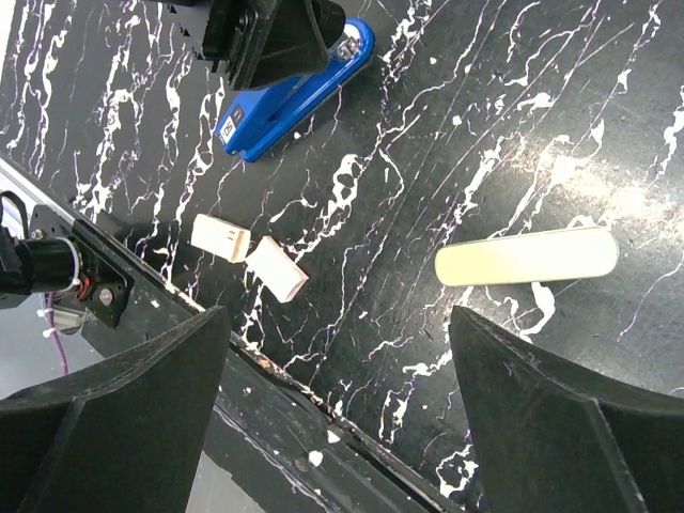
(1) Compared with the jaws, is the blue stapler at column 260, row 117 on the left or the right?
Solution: Left.
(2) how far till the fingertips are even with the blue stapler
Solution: 22.7 centimeters.
